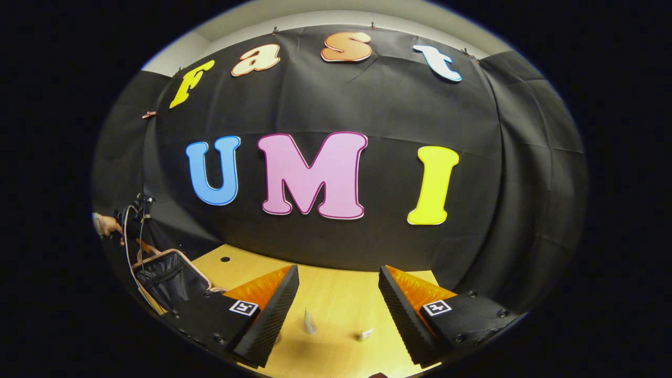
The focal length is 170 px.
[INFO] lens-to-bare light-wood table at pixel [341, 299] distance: 46.9 cm.
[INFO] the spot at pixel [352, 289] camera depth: 52.6 cm.
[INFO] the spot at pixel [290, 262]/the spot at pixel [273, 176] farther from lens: The spot at pixel [290, 262].
